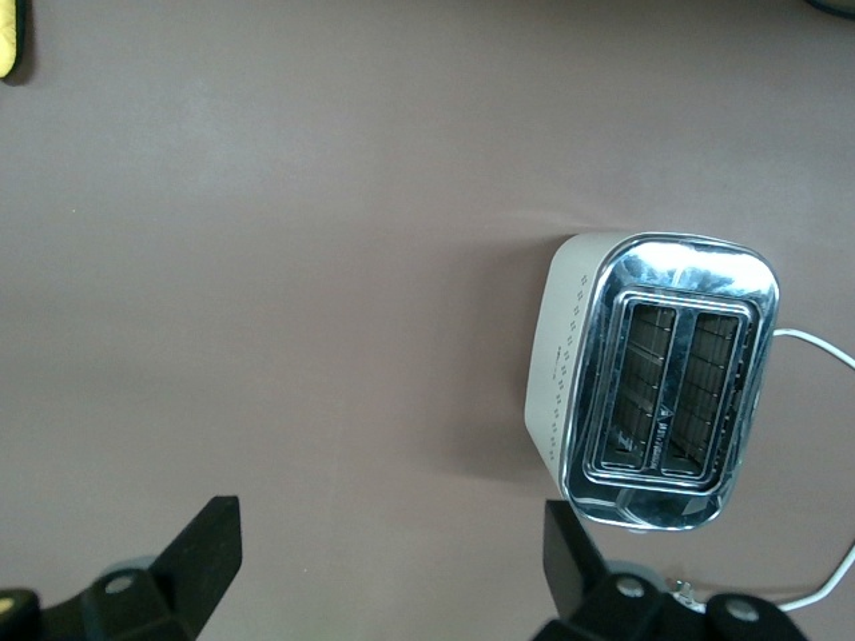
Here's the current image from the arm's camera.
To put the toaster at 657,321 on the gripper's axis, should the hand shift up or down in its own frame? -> up
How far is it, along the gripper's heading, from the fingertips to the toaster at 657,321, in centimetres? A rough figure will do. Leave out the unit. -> 26
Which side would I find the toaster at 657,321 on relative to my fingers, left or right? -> right
